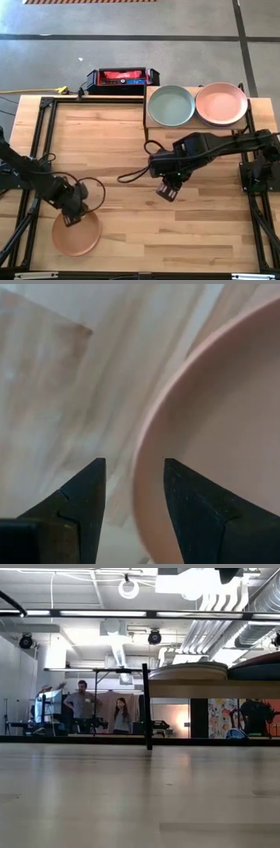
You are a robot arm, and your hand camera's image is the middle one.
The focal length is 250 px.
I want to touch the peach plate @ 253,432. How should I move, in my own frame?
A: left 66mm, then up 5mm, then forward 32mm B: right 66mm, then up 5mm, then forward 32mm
B
